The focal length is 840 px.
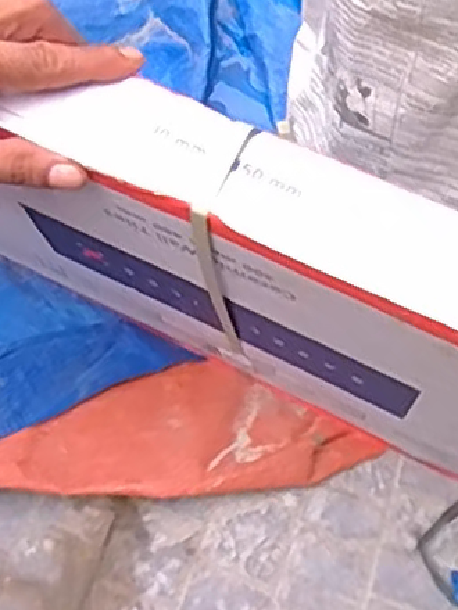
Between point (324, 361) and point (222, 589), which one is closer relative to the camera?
point (324, 361)

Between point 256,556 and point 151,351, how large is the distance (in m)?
0.169

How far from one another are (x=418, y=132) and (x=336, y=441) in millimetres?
254

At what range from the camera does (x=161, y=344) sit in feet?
2.169

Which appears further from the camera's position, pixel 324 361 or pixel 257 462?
pixel 257 462

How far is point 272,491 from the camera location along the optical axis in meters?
0.616

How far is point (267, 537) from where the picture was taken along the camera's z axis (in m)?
0.607

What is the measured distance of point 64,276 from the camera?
63.0 centimetres

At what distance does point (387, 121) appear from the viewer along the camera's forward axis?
470mm

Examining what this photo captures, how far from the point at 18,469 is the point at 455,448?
0.976 feet

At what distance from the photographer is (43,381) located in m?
0.627

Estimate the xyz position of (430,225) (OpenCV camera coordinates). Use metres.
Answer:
(0.087, -0.035, 0.353)

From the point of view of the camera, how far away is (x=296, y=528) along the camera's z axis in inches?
23.93

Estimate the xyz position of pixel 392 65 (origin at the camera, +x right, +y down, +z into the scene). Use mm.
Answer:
(89, -130, 439)

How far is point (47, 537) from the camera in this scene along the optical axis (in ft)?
2.017

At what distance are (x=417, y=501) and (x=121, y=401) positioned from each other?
0.743ft

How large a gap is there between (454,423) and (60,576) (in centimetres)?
29.9

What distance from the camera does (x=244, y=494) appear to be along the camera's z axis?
2.026ft

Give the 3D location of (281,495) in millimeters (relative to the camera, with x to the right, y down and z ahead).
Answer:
(39, 136, 616)

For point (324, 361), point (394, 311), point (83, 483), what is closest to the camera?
point (394, 311)

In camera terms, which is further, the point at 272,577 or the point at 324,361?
the point at 272,577

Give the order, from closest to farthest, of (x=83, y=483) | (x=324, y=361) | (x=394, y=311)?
(x=394, y=311) → (x=324, y=361) → (x=83, y=483)

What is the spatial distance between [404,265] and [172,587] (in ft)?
1.127
